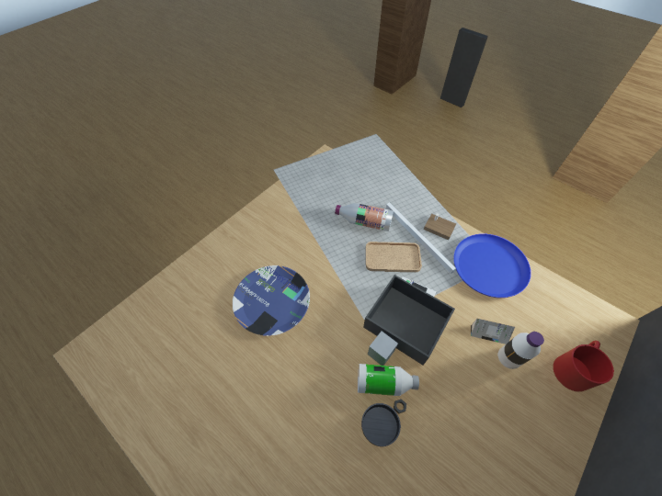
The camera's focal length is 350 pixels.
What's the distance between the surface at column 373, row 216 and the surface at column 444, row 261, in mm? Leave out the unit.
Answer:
235
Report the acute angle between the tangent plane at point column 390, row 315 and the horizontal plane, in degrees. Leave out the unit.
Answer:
0
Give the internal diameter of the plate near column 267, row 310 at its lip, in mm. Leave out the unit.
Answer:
195
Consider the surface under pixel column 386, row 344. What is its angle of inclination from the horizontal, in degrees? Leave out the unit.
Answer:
0
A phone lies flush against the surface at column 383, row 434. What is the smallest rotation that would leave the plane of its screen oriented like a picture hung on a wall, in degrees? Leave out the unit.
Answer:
90
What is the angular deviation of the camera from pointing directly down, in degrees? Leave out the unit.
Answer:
34
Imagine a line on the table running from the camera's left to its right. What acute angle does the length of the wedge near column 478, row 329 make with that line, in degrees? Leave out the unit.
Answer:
14
